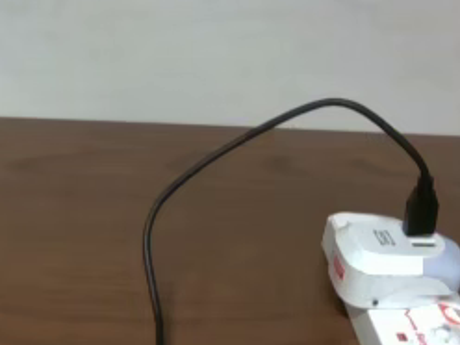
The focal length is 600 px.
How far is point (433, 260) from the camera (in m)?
0.33
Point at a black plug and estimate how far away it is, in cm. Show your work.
Pixel: (421, 203)
Edge pixels: (417, 236), (427, 175)
Size in pixels = √((427 - 417)² + (236 - 175)²) = 62 px
Real size ≈ 3.5 cm
Distance = focal length × real size / size in pixels = 600 × 3.5 / 62 = 33.9 cm
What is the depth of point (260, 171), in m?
0.52
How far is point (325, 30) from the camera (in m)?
0.56
